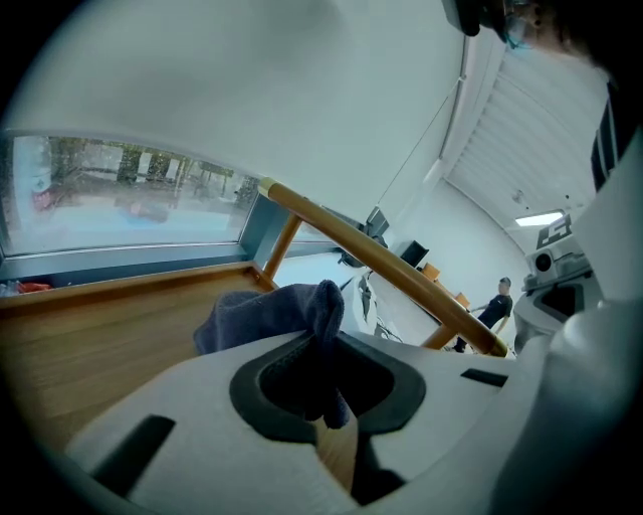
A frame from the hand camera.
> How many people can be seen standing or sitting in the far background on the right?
One person
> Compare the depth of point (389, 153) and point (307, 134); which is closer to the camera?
Point (307, 134)
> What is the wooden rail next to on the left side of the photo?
The wooden rail is next to a window.
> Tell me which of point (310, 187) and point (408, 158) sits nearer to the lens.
Point (310, 187)
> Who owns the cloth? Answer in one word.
Unknown
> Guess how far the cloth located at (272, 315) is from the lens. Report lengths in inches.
4.1 inches
